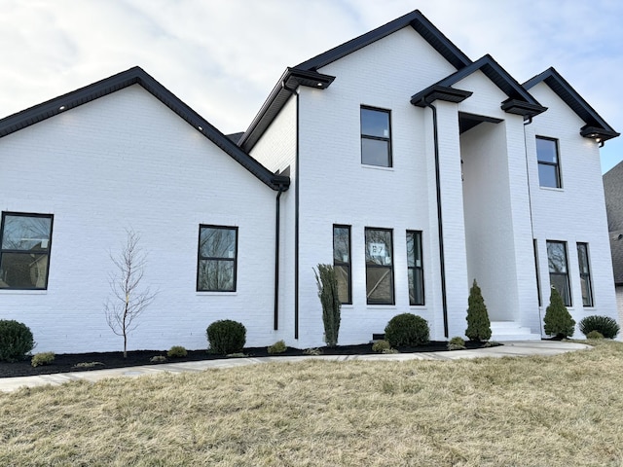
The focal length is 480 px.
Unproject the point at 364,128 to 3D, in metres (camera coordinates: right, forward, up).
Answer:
(1.39, 12.57, 2.75)

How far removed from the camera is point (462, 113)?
43.8ft

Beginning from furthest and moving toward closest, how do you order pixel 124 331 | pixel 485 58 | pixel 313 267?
pixel 485 58 > pixel 313 267 > pixel 124 331

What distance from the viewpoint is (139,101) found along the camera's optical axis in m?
11.1

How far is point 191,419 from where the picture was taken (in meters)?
4.79

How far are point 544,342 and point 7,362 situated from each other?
1129 cm

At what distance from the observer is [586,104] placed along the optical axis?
15.1 m

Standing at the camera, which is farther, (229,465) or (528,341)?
(528,341)

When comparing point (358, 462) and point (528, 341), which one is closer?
point (358, 462)

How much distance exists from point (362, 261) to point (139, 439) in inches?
318

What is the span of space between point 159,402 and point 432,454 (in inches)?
115

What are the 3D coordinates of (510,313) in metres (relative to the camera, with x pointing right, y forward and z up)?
(5.40, 12.96, -2.18)

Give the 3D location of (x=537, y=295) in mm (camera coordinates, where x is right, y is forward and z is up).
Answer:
(6231, 13164, -1702)

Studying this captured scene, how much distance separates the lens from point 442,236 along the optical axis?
40.0ft

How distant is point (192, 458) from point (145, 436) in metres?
0.62

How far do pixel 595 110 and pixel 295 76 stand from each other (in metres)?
10.2

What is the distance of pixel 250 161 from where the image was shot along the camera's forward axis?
11.6 meters

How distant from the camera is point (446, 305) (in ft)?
39.0

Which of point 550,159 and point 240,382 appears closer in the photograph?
point 240,382

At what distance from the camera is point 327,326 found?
10453mm

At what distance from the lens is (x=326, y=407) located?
209 inches

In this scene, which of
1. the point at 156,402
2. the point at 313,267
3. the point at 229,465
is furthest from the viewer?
the point at 313,267

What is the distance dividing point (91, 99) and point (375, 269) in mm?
7698
